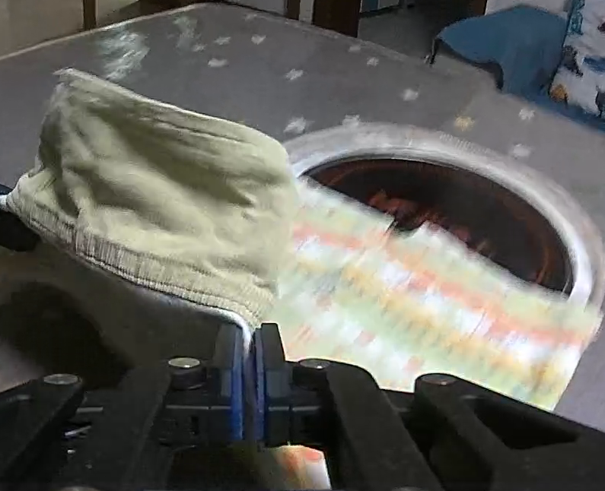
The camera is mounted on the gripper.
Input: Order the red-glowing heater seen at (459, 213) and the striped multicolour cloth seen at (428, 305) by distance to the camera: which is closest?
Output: The striped multicolour cloth, it seems.
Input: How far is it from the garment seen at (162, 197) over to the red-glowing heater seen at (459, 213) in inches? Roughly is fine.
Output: Close to 14 inches.
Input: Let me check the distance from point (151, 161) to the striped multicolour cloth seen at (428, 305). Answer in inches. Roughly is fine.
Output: I get 9 inches.
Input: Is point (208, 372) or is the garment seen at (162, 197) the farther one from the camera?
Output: The garment seen at (162, 197) sits farther back.
